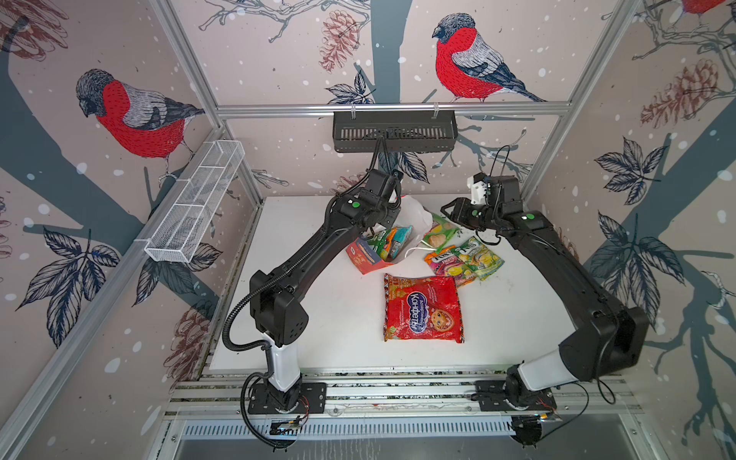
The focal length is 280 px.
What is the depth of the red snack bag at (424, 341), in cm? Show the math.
Edge pixels: (384, 340), (465, 342)
Actual span ≈ 23.5 cm
Apparent span = √((465 - 384)² + (342 - 340)²) = 81 px
Depth = focal length · actual span / apparent span = 280 · 23.5 / 81 = 81.2 cm
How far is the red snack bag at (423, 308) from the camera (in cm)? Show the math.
Edge pixels: (385, 307), (461, 309)
Actual span ≈ 23.4 cm
Apparent span = √((461 - 385)² + (309 - 307)²) = 76 px
Depth = focal length · actual span / apparent span = 280 · 23.4 / 76 = 86.2 cm
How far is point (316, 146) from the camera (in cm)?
108.8
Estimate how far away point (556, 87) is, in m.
0.910
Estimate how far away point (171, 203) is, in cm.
72.2
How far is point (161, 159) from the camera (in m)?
0.749
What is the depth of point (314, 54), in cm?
84.0
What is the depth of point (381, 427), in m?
0.713
